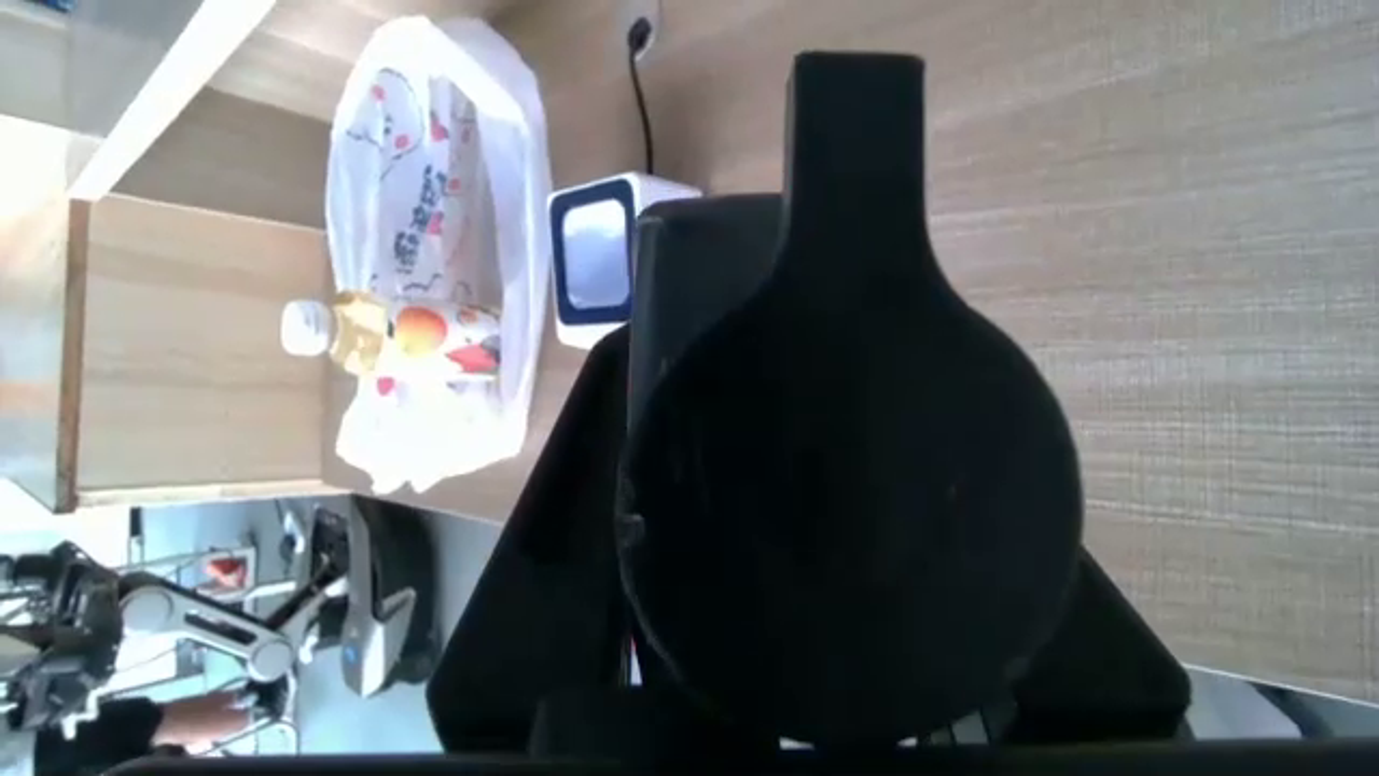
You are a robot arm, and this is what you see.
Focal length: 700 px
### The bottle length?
About 16.1 cm.

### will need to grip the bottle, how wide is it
I'd put it at 5.7 cm.

